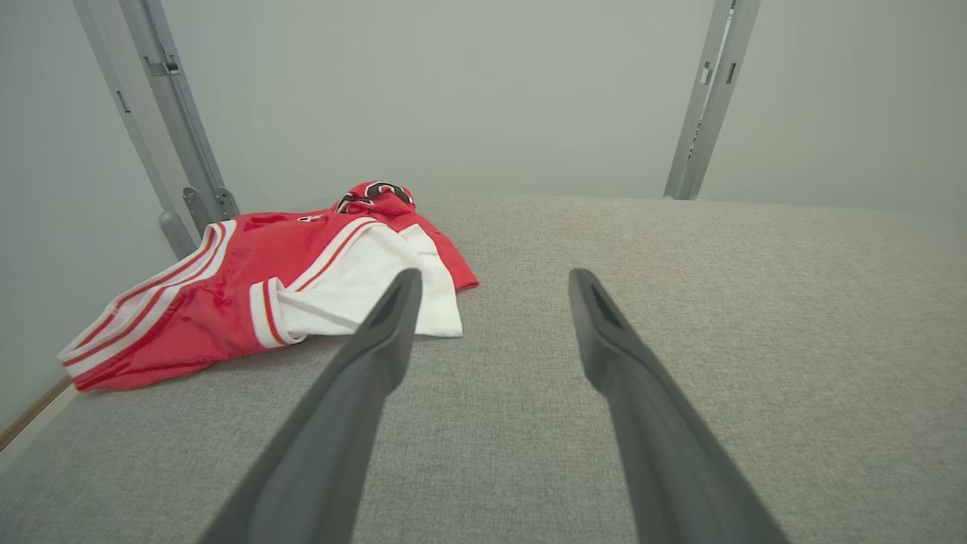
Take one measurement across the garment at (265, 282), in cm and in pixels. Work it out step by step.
Real size ≈ 27.6 cm
Edge pixels: (106, 308), (457, 252)
Size in the image = √((457 − 106)² + (308 − 252)²) = 355 px
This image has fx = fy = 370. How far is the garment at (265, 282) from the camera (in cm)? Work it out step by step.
Depth = focal length × real size ÷ size in the image = 370 × 27.6 ÷ 355 = 28.8 cm
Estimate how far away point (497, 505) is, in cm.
17.5
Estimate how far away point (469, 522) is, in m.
0.169
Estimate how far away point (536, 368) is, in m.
0.234
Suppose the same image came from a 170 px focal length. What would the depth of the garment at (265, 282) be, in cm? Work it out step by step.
Depth = focal length × real size ÷ size in the image = 170 × 27.6 ÷ 355 = 13.2 cm
